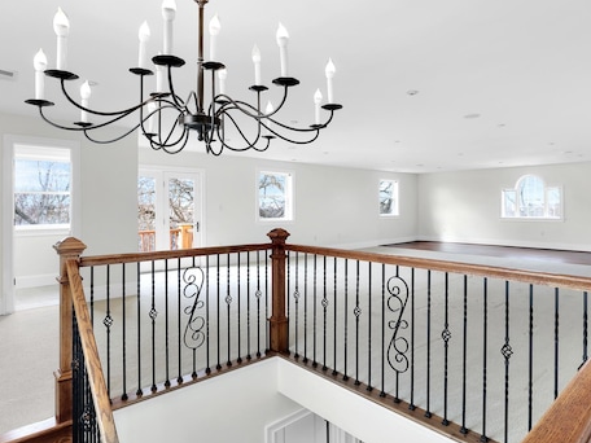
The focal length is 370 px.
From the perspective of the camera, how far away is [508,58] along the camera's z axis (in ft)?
9.33

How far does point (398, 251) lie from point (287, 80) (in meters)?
8.95

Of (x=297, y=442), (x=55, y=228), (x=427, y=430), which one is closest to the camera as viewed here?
(x=427, y=430)

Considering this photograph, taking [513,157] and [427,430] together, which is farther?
[513,157]

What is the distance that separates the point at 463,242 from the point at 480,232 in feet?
2.10

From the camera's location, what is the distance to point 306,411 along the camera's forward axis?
3.49 metres

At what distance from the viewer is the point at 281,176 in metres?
9.50

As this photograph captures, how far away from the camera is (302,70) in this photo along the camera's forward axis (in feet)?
10.5

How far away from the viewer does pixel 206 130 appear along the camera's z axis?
1.85 meters

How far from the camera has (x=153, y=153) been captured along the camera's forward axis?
7.30 m

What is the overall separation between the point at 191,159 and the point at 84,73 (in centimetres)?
440

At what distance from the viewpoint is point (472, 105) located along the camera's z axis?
4.14 metres

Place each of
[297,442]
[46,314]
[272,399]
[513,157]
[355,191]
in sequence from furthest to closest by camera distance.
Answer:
[355,191] → [513,157] → [46,314] → [297,442] → [272,399]

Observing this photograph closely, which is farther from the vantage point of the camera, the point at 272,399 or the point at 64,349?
the point at 272,399

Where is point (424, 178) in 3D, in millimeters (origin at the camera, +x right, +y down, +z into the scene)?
(4645, -1562, 12787)

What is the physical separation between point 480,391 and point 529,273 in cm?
116

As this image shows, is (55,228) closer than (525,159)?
Yes

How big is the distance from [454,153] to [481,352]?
5.69 meters

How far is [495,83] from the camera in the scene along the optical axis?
11.2 ft

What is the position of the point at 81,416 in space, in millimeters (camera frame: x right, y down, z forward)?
(-1128, 1033, 2091)

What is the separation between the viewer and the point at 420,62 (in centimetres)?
298

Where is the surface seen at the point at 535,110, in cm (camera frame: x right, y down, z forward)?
(300, -138, 432)

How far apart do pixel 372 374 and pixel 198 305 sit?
2.87 metres
